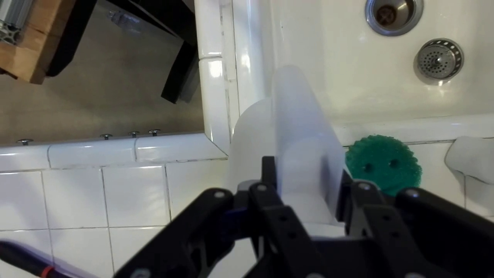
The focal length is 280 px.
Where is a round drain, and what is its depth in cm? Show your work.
Pixel: (440, 56)
Edge pixels: (440, 38), (440, 79)
Apparent span = 79 - 38 = 41 px
True span ~ 7.8 cm
Depth = focal length * true span / apparent span = 280 * 7.8 / 41 = 53.3 cm
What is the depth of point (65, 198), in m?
0.48
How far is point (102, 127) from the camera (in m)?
1.46
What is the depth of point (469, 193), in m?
0.40
